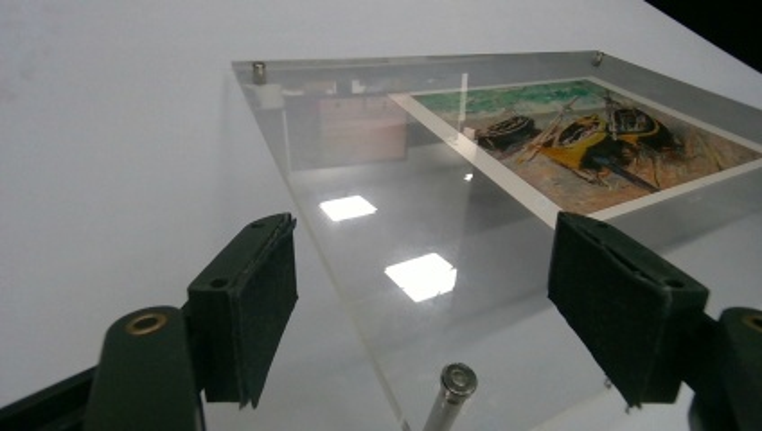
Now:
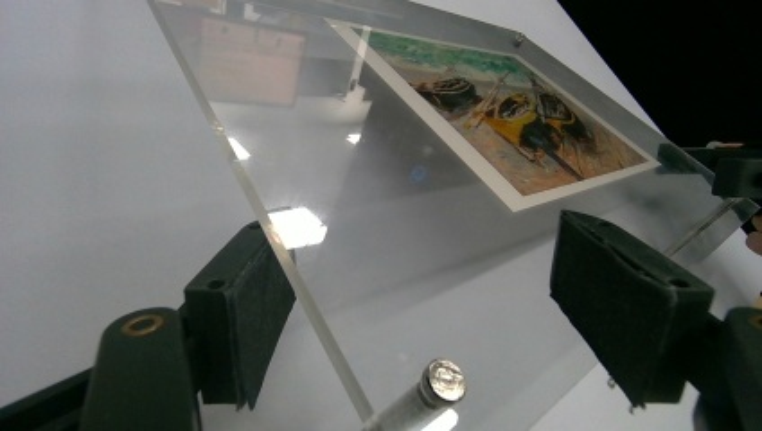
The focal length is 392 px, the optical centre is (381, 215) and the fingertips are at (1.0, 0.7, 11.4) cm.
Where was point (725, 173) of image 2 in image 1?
out of view
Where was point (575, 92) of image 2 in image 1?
[665, 98]
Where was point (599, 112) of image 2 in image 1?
[696, 113]
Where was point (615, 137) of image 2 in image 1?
[717, 137]
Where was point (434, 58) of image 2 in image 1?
[492, 103]
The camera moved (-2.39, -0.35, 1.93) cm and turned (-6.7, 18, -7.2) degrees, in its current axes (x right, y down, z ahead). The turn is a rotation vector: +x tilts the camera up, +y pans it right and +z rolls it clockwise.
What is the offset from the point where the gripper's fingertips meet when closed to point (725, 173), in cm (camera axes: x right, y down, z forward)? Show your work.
In image 1: out of view, so can't triangulate
Estimated depth ≈ 22.8 cm
Right of the camera ≈ 20.3 cm
Down from the camera ≈ -2.5 cm
From the fingertips = (right, down, depth) - fingertips = (20.3, -2.5, 22.8) - (1.0, 0.7, 11.4) = (19.3, -3.2, 11.4) cm
Between the fingers? no
